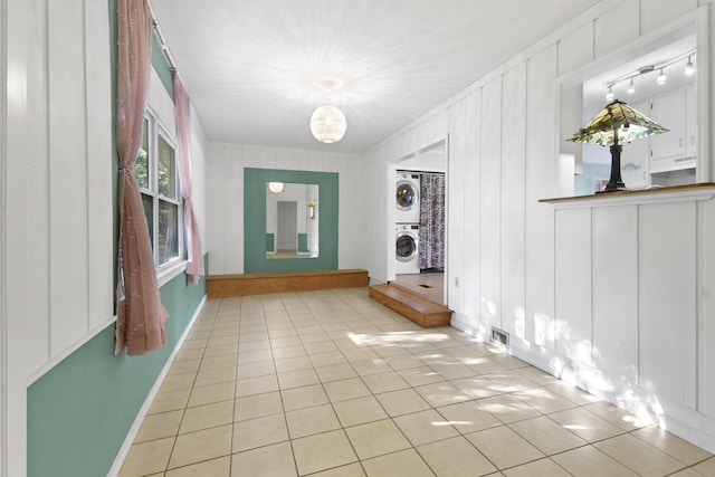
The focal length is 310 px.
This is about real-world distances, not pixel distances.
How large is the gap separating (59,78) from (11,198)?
55 centimetres

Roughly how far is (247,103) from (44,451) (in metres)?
3.90

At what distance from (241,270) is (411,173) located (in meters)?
4.05

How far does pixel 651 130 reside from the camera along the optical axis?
2152mm

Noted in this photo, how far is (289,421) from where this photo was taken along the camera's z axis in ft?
6.43

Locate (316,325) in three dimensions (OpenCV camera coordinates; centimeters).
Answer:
(-51, 110, 390)

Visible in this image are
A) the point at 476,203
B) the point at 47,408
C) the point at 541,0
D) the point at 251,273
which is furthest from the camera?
the point at 251,273

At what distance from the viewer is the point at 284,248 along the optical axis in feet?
21.0

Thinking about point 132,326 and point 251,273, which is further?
point 251,273

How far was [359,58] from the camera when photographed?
2.90 meters

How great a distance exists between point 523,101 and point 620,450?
2655 millimetres

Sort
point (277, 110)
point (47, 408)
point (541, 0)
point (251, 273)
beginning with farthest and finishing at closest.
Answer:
1. point (251, 273)
2. point (277, 110)
3. point (541, 0)
4. point (47, 408)

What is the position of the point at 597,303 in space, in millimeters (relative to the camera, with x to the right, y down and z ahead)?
(1724, 466, 2223)

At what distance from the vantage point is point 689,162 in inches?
128

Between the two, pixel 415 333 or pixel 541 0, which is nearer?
pixel 541 0

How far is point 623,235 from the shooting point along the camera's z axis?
206 centimetres

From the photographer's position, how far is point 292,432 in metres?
1.85

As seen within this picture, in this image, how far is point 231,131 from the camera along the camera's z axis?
521 centimetres

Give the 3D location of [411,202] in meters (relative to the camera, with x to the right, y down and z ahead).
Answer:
(1.17, -0.77, 6.67)

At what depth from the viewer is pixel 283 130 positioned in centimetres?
511

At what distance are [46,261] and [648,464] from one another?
2.82m

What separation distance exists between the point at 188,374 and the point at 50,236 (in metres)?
1.98

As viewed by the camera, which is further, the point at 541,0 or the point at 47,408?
the point at 541,0
